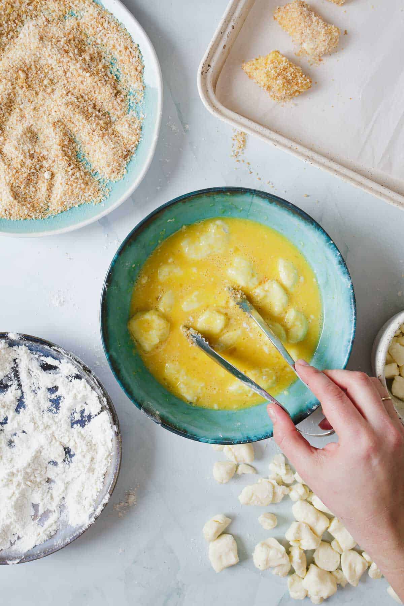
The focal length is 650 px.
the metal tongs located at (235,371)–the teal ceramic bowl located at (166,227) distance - 5 in
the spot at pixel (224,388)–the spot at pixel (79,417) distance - 5 in
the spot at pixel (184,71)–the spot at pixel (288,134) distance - 4 in
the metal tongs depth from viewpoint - 19 in
